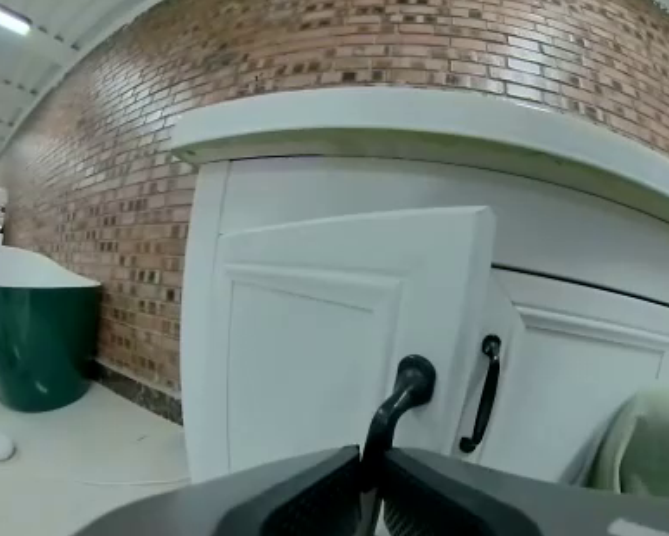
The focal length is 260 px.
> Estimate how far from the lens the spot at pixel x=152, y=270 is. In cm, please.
The depth is 97.8 centimetres.
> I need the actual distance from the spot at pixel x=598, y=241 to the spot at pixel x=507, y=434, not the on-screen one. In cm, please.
About 21.8 centimetres.
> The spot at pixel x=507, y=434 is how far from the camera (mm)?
189 millimetres or so.
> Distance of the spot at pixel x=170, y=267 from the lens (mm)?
Close to 947 millimetres.
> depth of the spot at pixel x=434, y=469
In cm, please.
Around 6.8 centimetres.
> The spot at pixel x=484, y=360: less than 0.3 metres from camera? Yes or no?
yes
